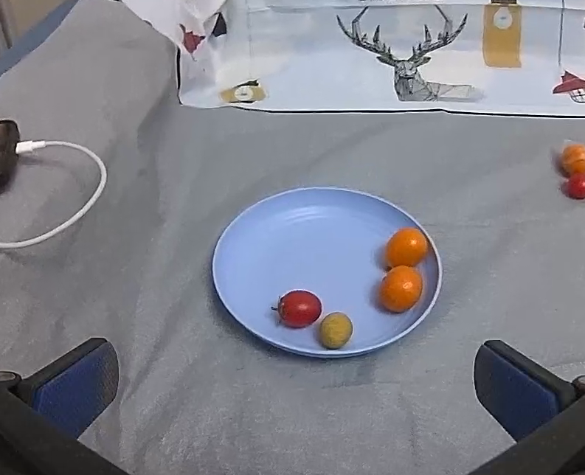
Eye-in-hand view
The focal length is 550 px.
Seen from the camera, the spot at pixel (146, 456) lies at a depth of 14 in.
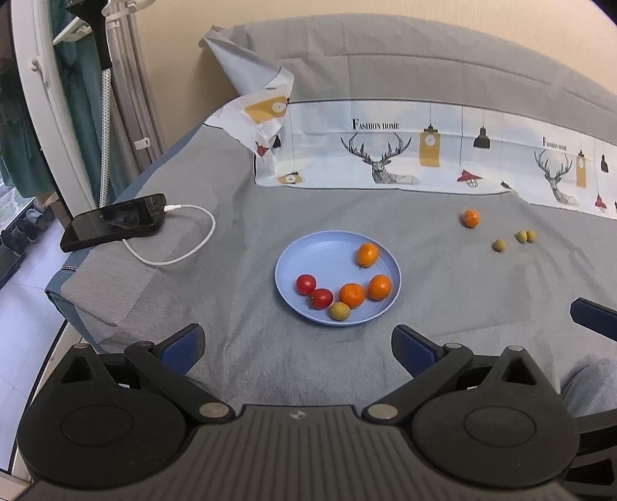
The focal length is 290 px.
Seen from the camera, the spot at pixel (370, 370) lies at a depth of 14 in.
